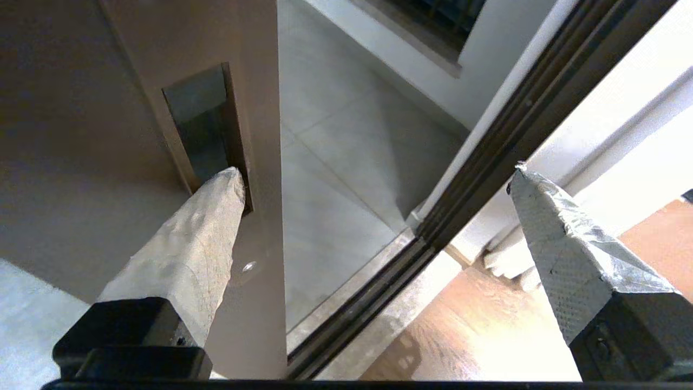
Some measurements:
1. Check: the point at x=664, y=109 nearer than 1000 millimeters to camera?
Yes.
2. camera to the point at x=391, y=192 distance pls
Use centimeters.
About 145.7 centimeters from the camera.
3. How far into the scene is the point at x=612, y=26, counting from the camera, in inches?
Around 21.8 inches.
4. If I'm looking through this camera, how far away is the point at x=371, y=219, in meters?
That's 1.378 meters.
